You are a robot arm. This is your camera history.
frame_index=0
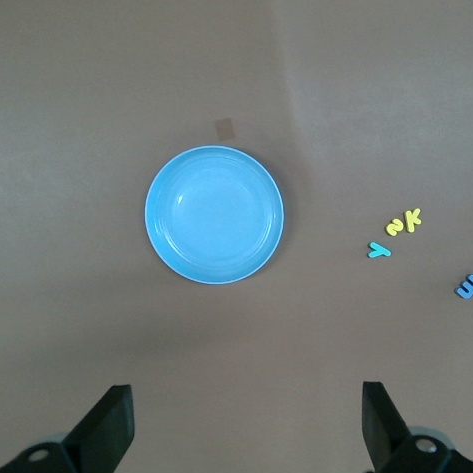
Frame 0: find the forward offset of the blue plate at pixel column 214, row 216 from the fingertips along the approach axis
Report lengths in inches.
about 16.4 inches
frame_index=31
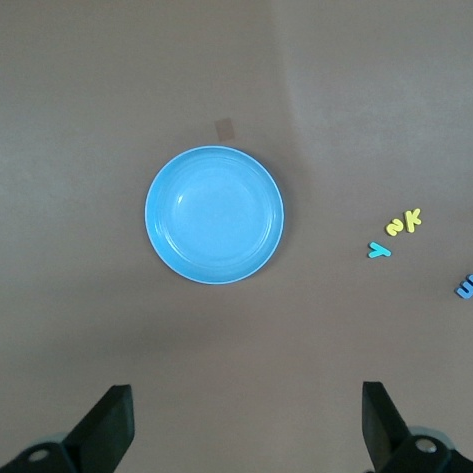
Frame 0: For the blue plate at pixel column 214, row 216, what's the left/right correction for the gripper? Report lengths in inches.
3.1 inches to the left
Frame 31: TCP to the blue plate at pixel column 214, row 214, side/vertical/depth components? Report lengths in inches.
3.1 inches to the left / 2.8 inches up / 16.4 inches forward
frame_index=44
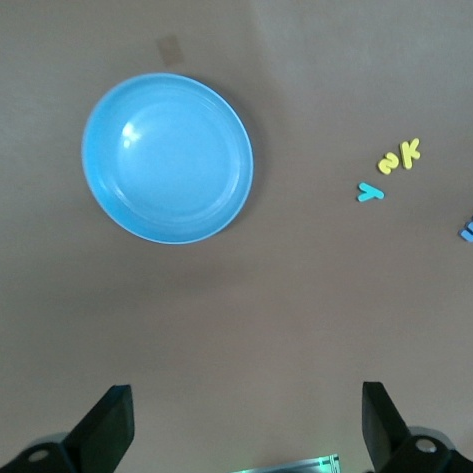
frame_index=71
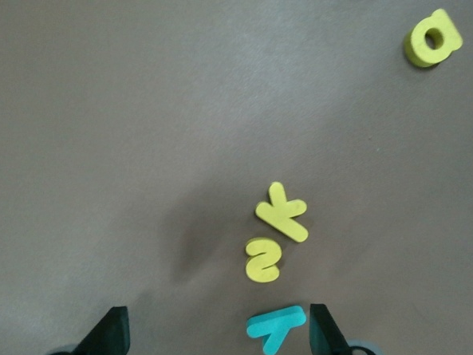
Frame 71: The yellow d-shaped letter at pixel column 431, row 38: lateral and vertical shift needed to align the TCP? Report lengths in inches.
4.7 inches to the right / 5.9 inches up
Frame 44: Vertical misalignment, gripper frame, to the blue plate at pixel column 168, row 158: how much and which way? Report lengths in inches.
5.5 inches up
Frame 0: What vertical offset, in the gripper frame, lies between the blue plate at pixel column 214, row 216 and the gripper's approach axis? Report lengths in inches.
2.6 inches up
